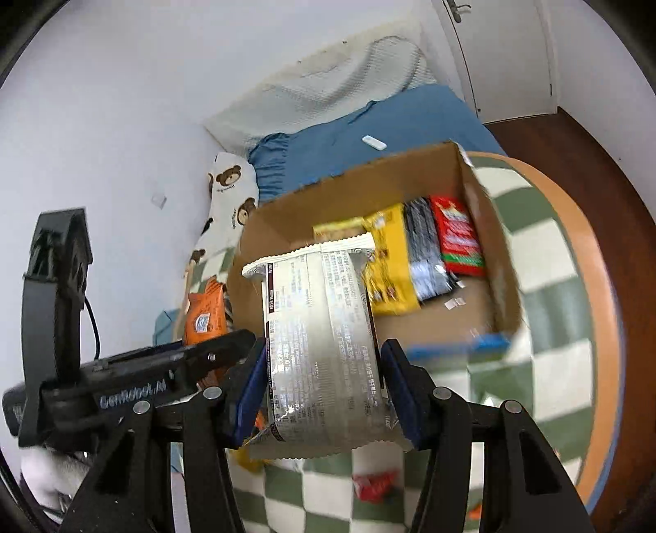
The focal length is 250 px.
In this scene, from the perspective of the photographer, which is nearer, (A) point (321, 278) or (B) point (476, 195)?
(A) point (321, 278)

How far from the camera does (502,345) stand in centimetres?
14.9

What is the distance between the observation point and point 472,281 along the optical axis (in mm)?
263

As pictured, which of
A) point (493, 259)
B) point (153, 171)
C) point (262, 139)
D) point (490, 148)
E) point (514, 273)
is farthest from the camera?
point (262, 139)

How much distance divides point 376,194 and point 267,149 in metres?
1.42

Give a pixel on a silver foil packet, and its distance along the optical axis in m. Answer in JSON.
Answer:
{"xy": [324, 340], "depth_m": 0.106}

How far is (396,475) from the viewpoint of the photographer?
22.9 centimetres

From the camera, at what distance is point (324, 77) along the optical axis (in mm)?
1138

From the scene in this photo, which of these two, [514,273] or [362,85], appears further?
[362,85]

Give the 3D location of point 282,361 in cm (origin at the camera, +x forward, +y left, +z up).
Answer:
(10.3, 1.9, -3.5)

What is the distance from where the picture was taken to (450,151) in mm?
261

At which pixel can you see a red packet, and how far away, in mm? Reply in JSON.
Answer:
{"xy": [375, 484], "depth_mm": 237}

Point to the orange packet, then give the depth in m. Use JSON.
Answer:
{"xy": [205, 312], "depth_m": 0.156}

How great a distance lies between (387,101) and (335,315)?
1528 mm

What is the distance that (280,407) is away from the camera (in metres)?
0.09

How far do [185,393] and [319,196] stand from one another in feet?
1.06

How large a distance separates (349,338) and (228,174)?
1.49 metres

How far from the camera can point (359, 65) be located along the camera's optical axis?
3.475 feet

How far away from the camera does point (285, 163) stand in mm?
1332

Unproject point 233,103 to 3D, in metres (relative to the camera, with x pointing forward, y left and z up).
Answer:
(1.275, 0.616, 1.162)
